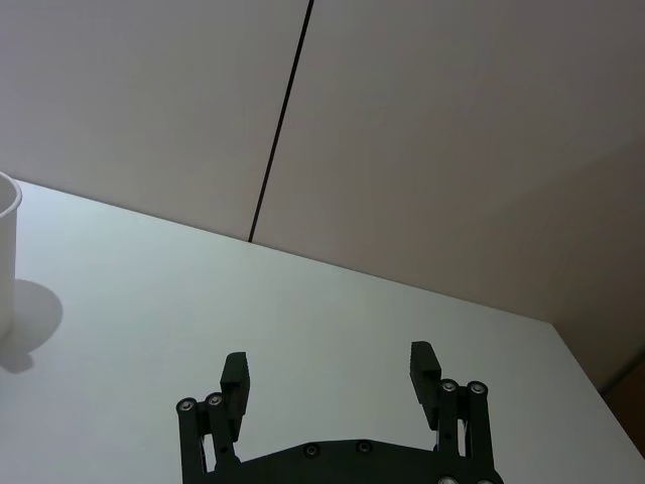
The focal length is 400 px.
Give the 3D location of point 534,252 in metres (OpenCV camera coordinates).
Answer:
(0.256, 0.012, 0.471)

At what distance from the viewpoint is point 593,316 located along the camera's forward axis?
519mm

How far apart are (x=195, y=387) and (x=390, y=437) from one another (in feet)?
0.538

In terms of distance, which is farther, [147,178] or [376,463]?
[147,178]

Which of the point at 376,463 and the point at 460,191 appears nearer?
the point at 376,463

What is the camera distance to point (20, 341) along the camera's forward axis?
0.292 metres

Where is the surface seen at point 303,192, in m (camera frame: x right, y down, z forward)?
(-0.018, -0.056, 0.447)

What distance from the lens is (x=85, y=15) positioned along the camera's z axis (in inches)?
14.11

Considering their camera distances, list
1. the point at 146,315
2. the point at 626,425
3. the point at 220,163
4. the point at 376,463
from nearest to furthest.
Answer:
the point at 376,463 → the point at 146,315 → the point at 220,163 → the point at 626,425

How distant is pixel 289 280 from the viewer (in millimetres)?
436

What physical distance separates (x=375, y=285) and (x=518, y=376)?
184 millimetres

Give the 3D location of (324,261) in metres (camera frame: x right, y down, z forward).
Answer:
(0.005, 0.024, 0.493)

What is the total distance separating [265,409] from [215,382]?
45 mm

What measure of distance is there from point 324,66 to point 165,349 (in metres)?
0.289

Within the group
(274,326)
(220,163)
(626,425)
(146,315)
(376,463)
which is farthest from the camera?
(626,425)

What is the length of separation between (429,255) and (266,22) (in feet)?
1.015

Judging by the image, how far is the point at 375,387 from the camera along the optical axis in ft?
1.184

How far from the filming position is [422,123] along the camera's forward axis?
1.298 ft

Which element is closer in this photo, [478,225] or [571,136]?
[571,136]

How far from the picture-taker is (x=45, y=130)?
0.420 m

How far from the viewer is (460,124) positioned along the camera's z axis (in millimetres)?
393

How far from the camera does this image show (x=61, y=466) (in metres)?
0.242

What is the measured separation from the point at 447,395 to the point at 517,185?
35.0cm
